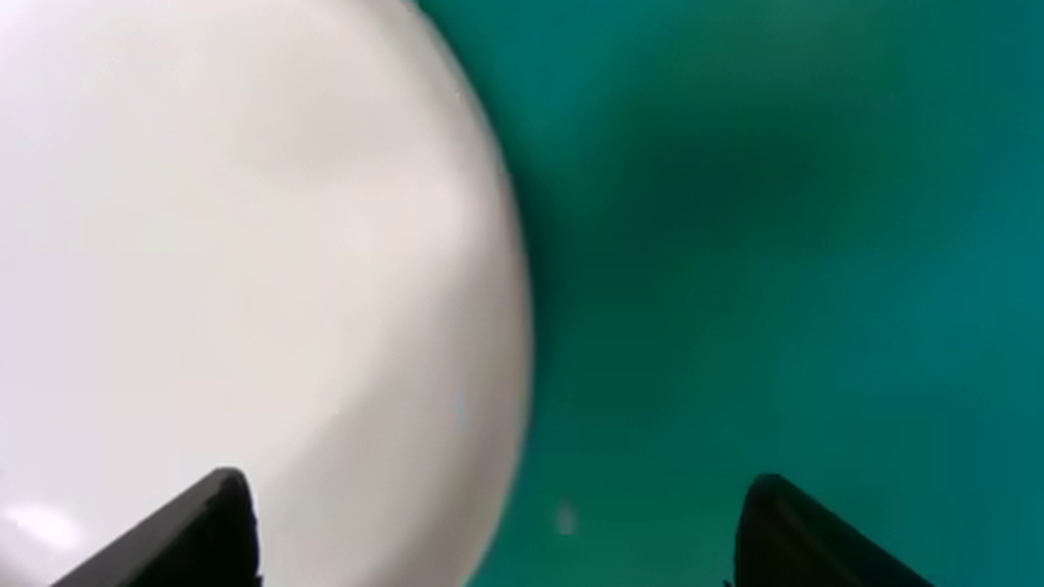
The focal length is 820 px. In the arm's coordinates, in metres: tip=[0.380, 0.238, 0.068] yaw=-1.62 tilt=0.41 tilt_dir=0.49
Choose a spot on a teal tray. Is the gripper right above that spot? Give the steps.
Teal tray: pixel (846, 8)
Where the gripper would land: (572, 363)
Error right in the picture ≈ 0.050 m
Error up in the picture ≈ 0.070 m
Picture right, in the arm's axes = (cos(yaw), sin(yaw)) = (cos(-1.62), sin(-1.62)) = (-0.049, -0.999)
Picture up, in the arm's axes = (-sin(yaw), cos(yaw)) = (0.999, -0.049)
Move = error right × picture right + error up × picture up = 0.050 × (-0.049, -0.999) + 0.070 × (0.999, -0.049) = (0.067, -0.053) m
Goal = tip + move = (0.380, 0.238) + (0.067, -0.053) = (0.447, 0.185) m
Distance to move = √(0.067² + (-0.053)²) = 0.085 m
Lined up (within 0.02 m)? 0.085 ≥ 0.02, so no
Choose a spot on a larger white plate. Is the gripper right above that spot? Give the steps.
Larger white plate: pixel (129, 259)
Where the gripper would land: (572, 363)
Error right in the picture ≈ -0.100 m
Error up in the picture ≈ 0.019 m
Picture right, in the arm's axes = (cos(yaw), sin(yaw)) = (cos(-1.62), sin(-1.62)) = (-0.049, -0.999)
Picture up, in the arm's axes = (-sin(yaw), cos(yaw)) = (0.999, -0.049)
Move = error right × picture right + error up × picture up = -0.100 × (-0.049, -0.999) + 0.019 × (0.999, -0.049) = (0.024, 0.099) m
Goal = tip + move = (0.380, 0.238) + (0.024, 0.099) = (0.404, 0.337) m
Distance to move = √(0.024² + 0.099²) = 0.102 m
Lined up (within 0.02 m)? 0.102 ≥ 0.02, so no
